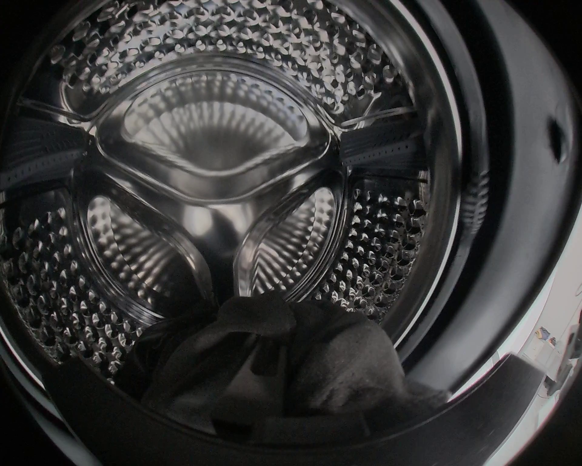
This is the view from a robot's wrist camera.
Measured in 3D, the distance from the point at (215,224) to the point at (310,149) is 0.193 metres.
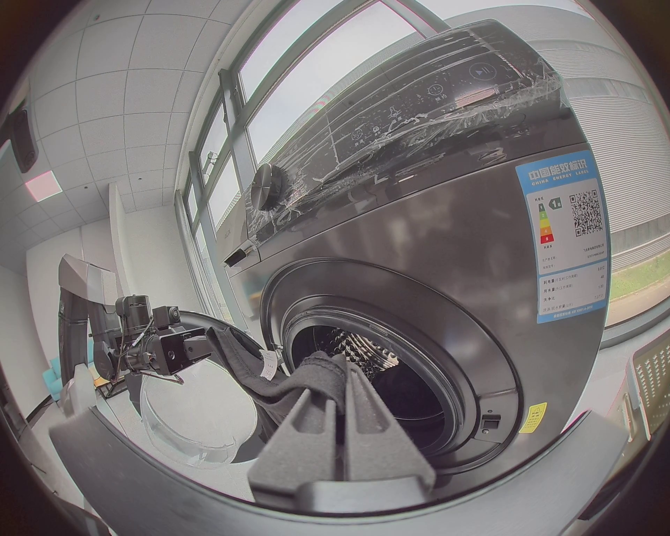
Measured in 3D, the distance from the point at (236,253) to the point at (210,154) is 2.182 metres.
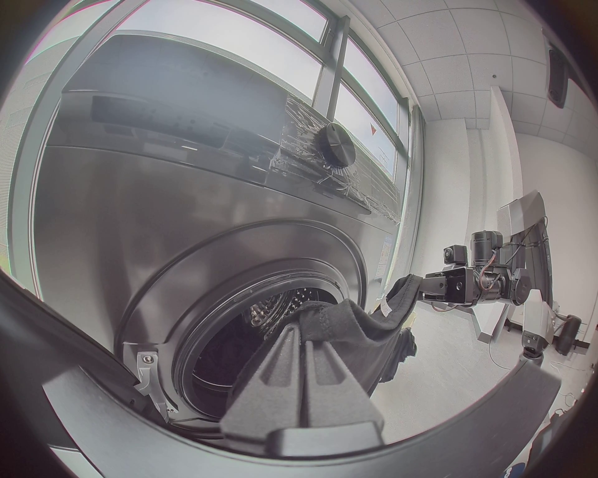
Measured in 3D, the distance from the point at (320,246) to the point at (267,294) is 0.097 metres.
